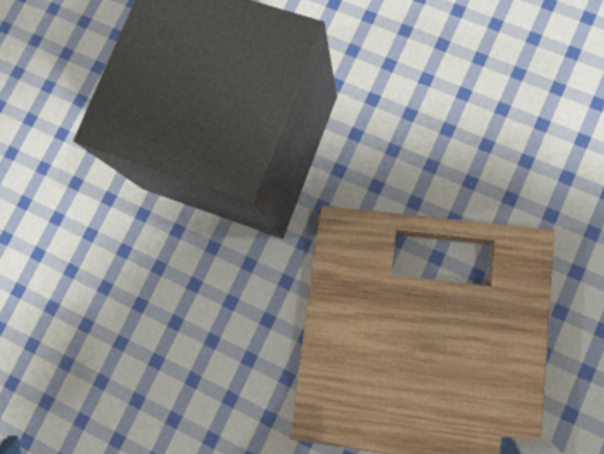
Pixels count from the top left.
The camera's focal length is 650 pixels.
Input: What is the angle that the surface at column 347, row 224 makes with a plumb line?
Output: 90°
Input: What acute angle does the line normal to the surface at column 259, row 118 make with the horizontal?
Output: 90°
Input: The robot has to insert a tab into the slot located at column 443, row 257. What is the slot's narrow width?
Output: 1.4 centimeters
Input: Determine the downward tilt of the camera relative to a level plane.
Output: 77°
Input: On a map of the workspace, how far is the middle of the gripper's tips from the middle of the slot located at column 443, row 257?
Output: 6.0 centimeters
